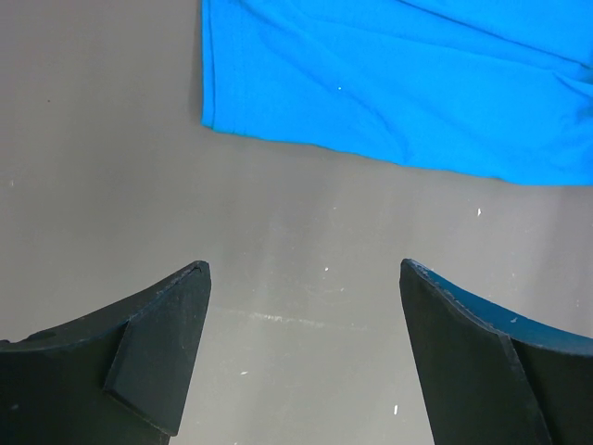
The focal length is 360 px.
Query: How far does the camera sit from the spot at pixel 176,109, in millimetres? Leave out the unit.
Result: 221
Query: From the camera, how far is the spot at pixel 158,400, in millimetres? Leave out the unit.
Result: 98
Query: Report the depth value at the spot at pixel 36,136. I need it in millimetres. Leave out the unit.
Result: 196
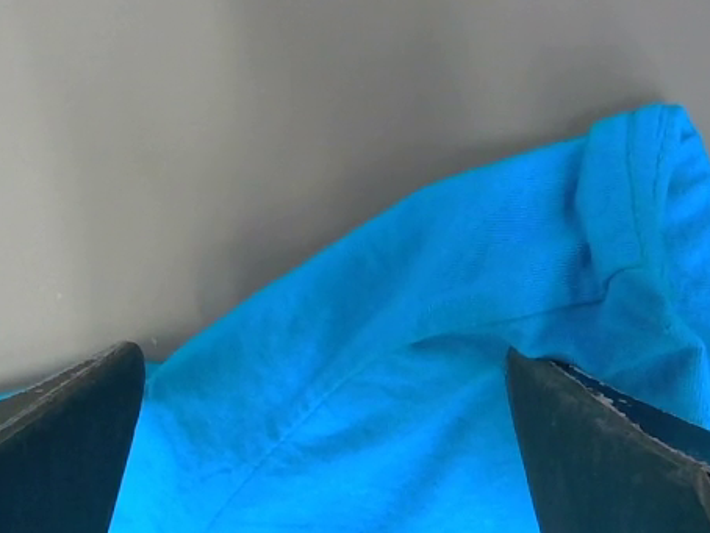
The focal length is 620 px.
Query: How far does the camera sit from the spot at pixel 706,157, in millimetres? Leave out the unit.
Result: 129
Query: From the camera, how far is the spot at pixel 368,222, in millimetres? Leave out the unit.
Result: 148
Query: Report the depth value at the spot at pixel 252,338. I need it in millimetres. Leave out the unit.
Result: 154
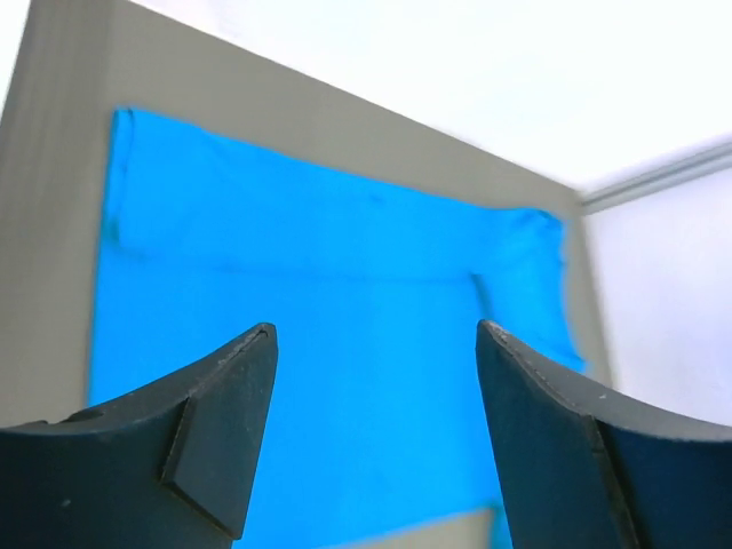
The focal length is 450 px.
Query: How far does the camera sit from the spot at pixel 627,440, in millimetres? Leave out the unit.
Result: 58
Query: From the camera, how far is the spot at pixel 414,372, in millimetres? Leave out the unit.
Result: 457
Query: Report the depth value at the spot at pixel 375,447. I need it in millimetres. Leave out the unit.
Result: 410
